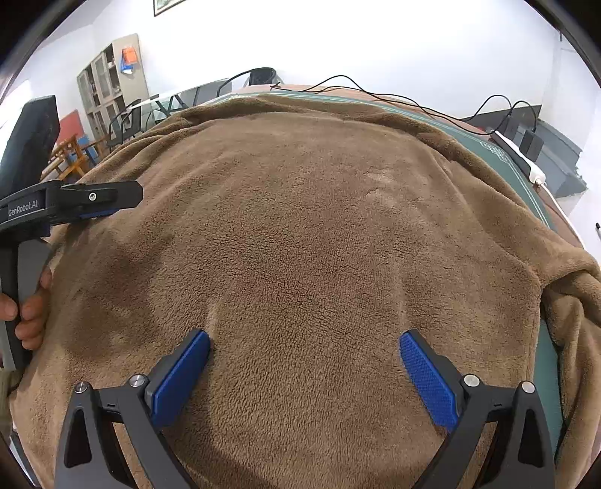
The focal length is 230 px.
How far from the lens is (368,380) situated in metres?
0.08

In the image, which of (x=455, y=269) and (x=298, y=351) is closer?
(x=298, y=351)

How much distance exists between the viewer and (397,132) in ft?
0.76

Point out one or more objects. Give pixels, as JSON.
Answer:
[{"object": "power strip", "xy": [520, 158]}]

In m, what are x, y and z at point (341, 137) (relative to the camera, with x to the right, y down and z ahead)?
(0.039, -0.135, 0.217)

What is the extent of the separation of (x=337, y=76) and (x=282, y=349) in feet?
6.89

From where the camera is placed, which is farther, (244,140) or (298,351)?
(244,140)

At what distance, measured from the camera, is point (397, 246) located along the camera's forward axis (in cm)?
12.6

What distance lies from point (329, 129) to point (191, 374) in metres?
0.26

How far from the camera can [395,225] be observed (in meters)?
0.14

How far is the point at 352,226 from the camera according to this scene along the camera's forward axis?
13.5 cm

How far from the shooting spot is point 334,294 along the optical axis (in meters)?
0.11

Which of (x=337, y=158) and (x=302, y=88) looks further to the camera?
(x=302, y=88)

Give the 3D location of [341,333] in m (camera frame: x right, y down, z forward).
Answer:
(0.016, 0.029, 0.096)

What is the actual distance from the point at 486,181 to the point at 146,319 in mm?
295

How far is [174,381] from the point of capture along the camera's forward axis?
0.216 ft

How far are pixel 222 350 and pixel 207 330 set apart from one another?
0.01 meters

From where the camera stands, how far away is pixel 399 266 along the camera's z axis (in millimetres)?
117
